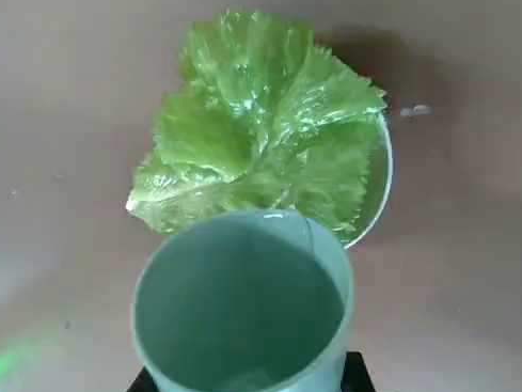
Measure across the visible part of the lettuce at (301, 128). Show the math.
Real size ≈ 11.3 cm
Edge pixels: (153, 119), (382, 133)
Apparent size = √((382 − 153)² + (133 − 119)²) = 229 px
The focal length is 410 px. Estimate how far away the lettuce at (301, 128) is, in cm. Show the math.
Distance = focal length × real size / apparent size = 410 × 11.3 / 229 = 20.2 cm
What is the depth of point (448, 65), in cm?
20.9
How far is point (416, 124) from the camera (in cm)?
22.7
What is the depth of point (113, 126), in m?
0.327
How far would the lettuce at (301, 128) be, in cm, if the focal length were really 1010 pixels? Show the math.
Distance = focal length × real size / apparent size = 1010 × 11.3 / 229 = 49.8 cm
